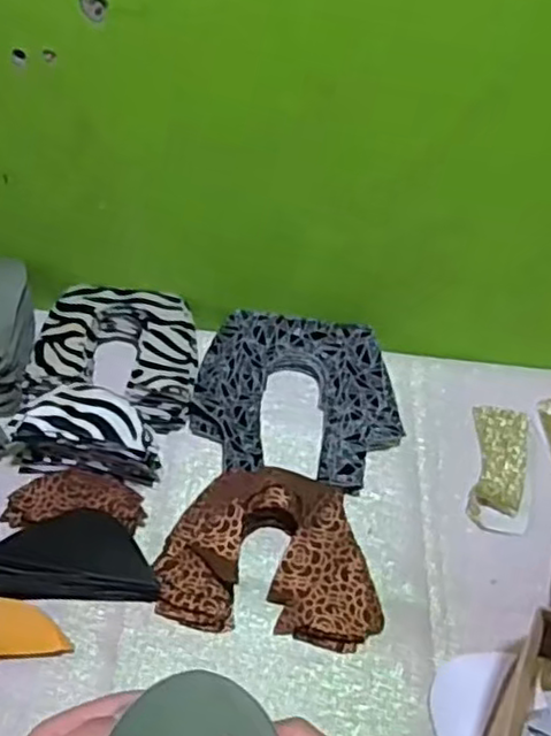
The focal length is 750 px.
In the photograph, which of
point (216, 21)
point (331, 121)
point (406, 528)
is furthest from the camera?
point (406, 528)

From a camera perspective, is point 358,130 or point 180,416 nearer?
point 358,130

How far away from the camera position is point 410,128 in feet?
2.060

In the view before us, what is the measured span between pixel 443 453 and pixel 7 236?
48.7 centimetres

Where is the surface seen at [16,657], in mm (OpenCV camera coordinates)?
(-206, 230, 569)

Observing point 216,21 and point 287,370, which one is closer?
point 216,21

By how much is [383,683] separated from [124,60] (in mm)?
537

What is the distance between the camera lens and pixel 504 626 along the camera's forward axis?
66.4 cm

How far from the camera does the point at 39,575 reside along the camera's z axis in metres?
0.603

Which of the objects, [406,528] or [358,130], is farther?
[406,528]

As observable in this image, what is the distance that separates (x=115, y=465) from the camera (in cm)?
67.8

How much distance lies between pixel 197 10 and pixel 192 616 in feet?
1.535

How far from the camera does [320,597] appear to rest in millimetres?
617

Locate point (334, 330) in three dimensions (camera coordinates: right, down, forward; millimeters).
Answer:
(59, -38, 788)

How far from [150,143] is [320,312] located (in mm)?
253

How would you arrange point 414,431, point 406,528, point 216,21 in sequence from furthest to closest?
point 414,431, point 406,528, point 216,21

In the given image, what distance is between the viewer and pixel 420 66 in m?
0.592

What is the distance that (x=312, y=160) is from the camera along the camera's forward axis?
2.161ft

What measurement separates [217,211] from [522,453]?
0.381 m

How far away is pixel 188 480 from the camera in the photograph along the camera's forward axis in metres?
0.704

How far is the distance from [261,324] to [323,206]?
0.150m

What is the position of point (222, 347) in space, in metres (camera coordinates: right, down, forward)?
(-0.055, -0.020, 0.763)

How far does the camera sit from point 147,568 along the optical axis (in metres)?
0.616
